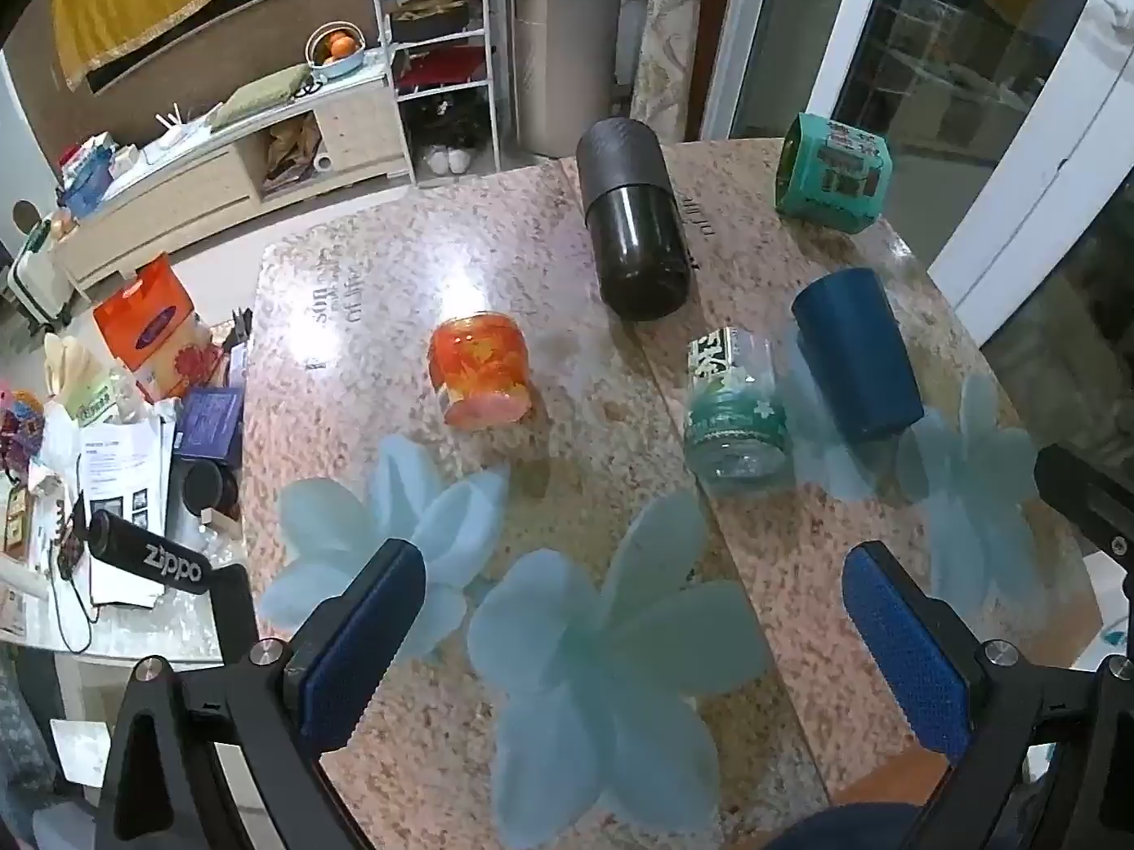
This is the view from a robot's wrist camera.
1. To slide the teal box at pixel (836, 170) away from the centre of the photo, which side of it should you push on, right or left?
left
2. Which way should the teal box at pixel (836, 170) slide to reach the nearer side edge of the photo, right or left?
right
